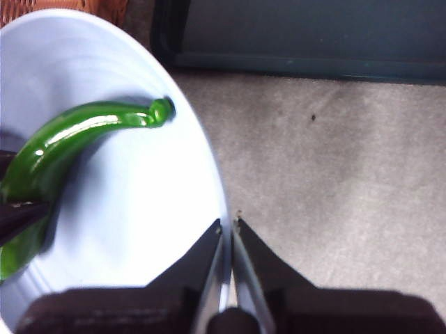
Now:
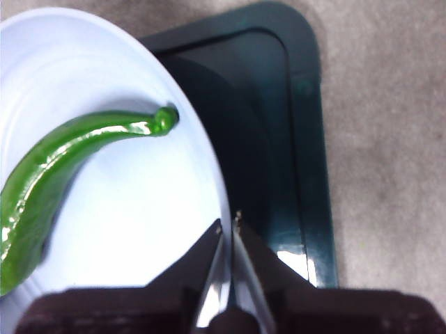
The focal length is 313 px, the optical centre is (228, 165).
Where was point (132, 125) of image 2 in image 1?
moved
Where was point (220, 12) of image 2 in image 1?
out of view
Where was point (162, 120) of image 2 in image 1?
moved
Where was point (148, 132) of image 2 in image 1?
moved
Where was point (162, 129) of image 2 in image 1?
moved
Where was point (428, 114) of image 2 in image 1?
out of view
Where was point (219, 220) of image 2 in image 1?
on the gripper
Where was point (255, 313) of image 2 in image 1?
on the gripper
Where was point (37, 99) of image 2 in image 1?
out of view
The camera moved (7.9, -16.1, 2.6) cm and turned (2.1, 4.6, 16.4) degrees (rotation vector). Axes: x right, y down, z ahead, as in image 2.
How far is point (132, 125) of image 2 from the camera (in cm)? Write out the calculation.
In image 1: it moved, so can't triangulate
Depth ≈ 15.1 cm
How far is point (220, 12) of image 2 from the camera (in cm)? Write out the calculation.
In image 1: out of view, so can't triangulate
Depth ≈ 15.5 cm
